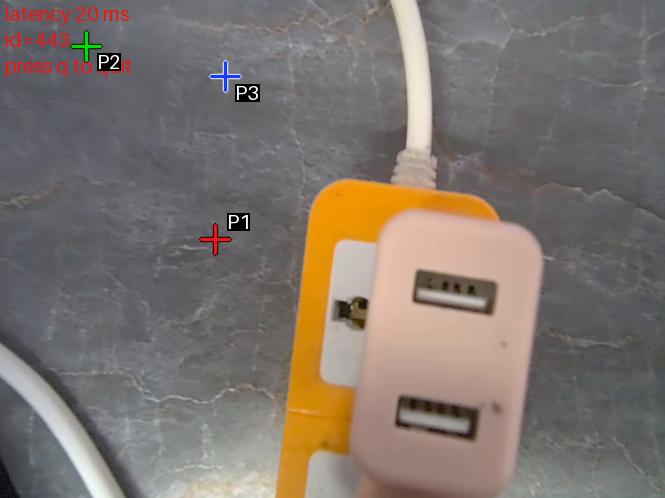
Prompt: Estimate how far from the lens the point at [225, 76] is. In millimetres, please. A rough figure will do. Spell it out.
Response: One hundred fifty-nine millimetres.

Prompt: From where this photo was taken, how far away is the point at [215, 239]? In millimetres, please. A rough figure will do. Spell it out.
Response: One hundred fifty-seven millimetres.

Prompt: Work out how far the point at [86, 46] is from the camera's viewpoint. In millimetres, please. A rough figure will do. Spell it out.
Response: One hundred sixty-eight millimetres.

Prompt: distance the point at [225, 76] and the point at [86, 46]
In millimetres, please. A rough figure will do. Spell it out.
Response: Forty-seven millimetres.

